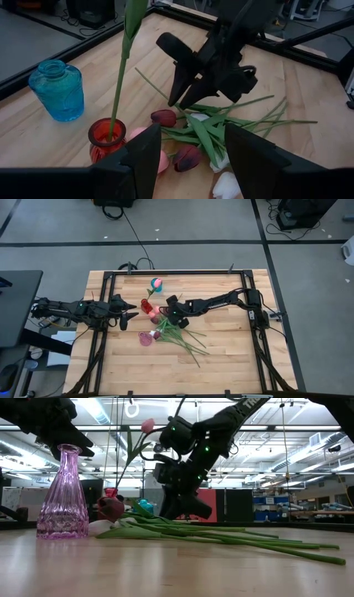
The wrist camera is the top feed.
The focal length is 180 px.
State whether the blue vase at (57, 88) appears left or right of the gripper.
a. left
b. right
a
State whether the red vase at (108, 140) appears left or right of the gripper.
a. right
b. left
b
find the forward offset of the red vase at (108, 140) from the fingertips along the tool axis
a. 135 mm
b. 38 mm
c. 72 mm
c
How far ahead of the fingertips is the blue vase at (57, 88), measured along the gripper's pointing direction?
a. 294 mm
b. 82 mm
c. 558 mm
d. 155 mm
d
